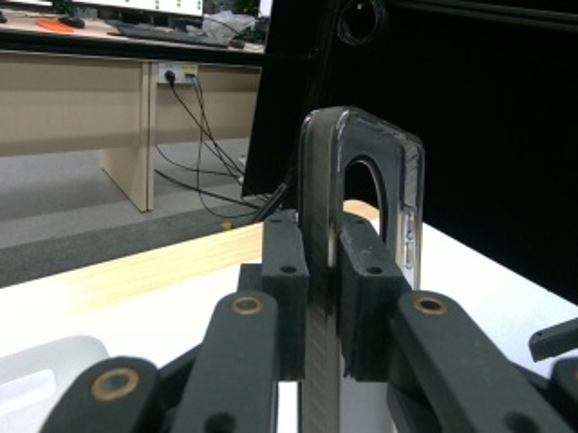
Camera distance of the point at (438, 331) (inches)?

2.5 in.

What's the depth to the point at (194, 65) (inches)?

62.7 in.

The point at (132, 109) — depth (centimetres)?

157.3 cm.

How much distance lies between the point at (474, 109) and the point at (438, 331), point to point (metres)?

1.217 m.

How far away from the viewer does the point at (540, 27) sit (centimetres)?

97.5 cm.

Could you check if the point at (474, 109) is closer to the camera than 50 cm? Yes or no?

No.

